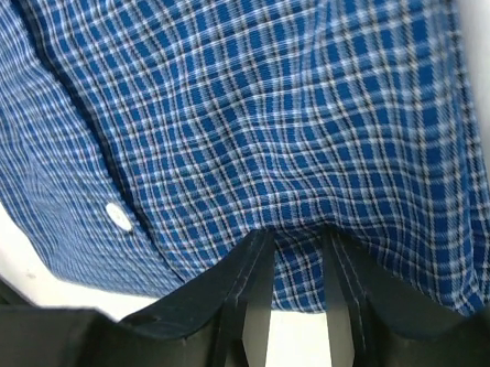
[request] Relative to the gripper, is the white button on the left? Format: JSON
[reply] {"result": true}
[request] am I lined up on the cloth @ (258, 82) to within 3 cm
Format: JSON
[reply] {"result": false}
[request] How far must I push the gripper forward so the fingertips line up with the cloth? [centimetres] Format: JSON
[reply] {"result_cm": 3}
